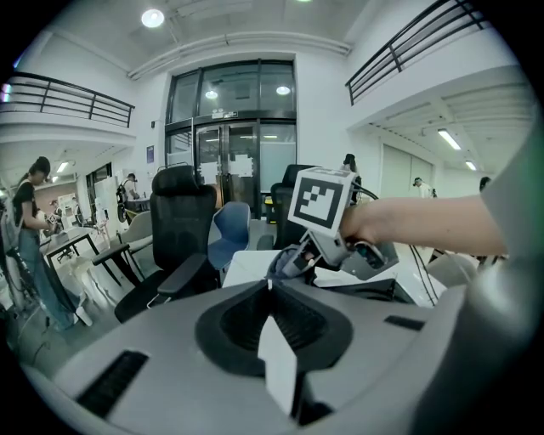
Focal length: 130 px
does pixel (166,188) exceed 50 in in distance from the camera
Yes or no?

no

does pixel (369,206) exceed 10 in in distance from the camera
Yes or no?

no

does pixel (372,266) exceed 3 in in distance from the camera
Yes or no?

yes

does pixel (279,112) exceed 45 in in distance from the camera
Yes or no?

yes

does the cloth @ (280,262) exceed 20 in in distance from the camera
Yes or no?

no

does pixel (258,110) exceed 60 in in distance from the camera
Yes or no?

yes

